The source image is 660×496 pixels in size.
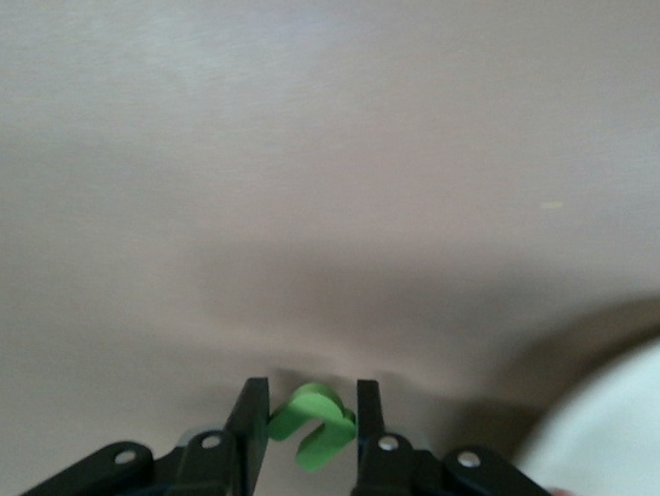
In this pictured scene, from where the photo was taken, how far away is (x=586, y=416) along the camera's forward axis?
0.510 feet

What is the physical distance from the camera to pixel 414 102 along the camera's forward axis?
0.162 meters

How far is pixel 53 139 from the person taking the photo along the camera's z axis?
0.168 m

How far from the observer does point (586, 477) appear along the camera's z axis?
17.4cm

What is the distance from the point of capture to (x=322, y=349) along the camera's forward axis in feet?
0.581

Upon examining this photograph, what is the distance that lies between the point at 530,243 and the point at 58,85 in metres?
0.178

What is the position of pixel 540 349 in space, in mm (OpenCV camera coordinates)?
(79, 38, 174)

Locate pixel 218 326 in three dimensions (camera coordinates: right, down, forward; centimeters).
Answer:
(-4.2, 2.9, 17.7)

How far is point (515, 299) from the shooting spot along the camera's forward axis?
0.171 metres

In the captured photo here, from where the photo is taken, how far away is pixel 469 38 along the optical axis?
15.8 cm

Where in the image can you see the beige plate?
(652,430)

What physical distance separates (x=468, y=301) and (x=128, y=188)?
5.14 inches

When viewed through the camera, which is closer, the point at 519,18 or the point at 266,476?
the point at 519,18

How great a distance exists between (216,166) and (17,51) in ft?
0.260

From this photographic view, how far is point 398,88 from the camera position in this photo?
0.530ft

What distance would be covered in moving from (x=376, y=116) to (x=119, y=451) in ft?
0.414

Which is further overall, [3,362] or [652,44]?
[3,362]

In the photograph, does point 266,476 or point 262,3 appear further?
point 266,476
